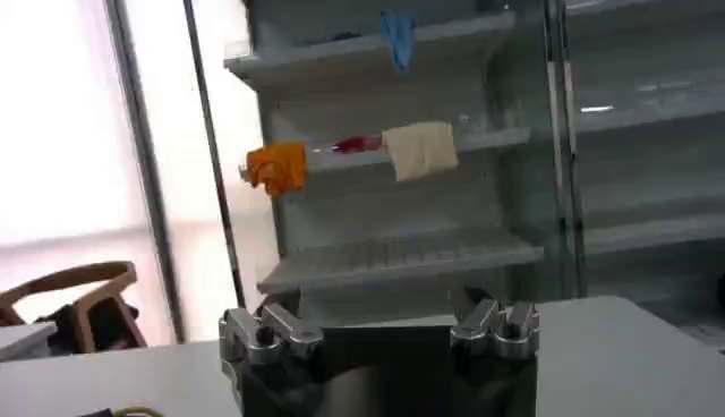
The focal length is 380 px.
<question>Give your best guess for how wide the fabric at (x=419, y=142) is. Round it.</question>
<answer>Something like 19cm.</answer>
